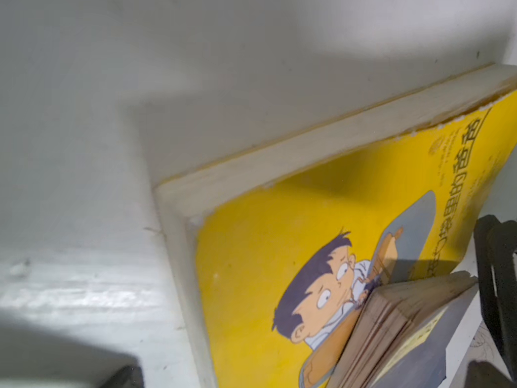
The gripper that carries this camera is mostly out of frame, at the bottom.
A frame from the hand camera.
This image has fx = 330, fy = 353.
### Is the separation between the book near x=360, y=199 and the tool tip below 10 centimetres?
Yes.

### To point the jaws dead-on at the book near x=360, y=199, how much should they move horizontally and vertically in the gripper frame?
Right by 1.8 centimetres, up by 3.5 centimetres.

